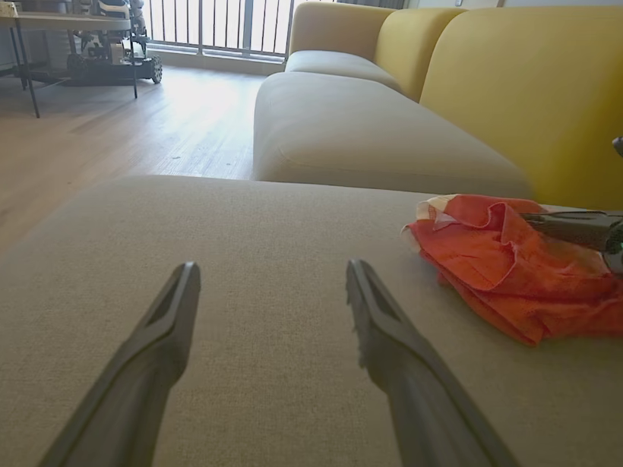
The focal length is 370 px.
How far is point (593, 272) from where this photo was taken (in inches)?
12.04

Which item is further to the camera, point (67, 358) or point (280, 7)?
point (280, 7)

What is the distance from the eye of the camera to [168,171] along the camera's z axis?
1.462m

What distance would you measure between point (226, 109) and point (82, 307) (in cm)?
235.4

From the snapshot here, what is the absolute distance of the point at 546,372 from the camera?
11.01 inches

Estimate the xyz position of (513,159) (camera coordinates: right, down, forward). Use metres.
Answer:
(0.495, -0.182, 0.967)

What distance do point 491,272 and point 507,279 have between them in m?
0.016

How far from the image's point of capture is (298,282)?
0.323 m

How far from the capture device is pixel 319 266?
34.3cm

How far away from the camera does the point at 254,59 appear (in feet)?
12.425

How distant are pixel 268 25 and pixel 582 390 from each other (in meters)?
4.235

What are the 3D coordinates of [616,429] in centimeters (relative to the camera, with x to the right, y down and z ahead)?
(20.0, 12.9, 25.2)

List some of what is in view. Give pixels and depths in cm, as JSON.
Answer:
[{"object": "pale wooden floor", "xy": [194, 102], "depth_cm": 245.8}]

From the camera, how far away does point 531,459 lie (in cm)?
22.8

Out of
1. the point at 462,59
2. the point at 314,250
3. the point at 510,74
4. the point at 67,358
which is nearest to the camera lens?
the point at 67,358

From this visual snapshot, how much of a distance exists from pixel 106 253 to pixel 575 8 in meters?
1.129

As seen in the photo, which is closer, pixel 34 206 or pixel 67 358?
pixel 67 358

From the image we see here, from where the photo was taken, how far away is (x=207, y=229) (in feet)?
1.252
